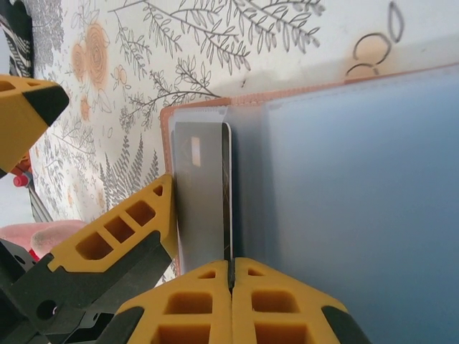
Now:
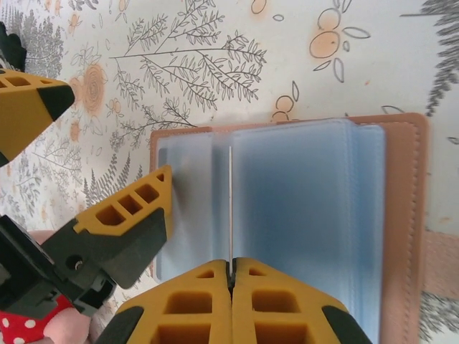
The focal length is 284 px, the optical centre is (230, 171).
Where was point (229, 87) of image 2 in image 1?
[269, 30]
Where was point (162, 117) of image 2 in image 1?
[175, 86]
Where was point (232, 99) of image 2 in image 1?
[273, 51]
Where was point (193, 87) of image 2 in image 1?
[214, 38]
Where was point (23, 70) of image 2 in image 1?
[32, 42]
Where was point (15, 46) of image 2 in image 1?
[19, 14]
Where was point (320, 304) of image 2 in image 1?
on the gripper
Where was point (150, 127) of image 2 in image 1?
[162, 100]
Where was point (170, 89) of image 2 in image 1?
[182, 45]
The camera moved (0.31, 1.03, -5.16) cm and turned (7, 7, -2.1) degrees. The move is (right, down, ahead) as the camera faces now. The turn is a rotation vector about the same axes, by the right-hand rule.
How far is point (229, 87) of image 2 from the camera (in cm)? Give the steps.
In image 1: (269, 30)
Lens distortion: small
Without the rotation = (269, 30) rotated by (-7, -7, 2.1) degrees = (237, 73)
Parallax in y = 73 - 87 = -14 px
Pixels from centre = 73 - 171 = -98 px
Depth = (focal length · move down - pixels from centre · move ahead) / parallax = (284 · 1.03 - (-98) · (-5.16)) / (-14) = (292.52 - 505.68) / (-14) = -213.16 / (-14) = 15.2 cm
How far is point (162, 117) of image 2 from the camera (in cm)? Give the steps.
In image 1: (175, 86)
Lens distortion: small
Without the rotation = (175, 86) rotated by (-7, -7, 2.1) degrees = (143, 118)
Parallax in x = 143 - 162 = -19 px
Pixels from centre = 143 - 230 = -87 px
Depth = (focal length · move right - pixels from centre · move ahead) / parallax = (284 · 0.31 - (-87) · (-5.16)) / (-19) = (88.04 - 448.92) / (-19) = -360.88 / (-19) = 19.0 cm
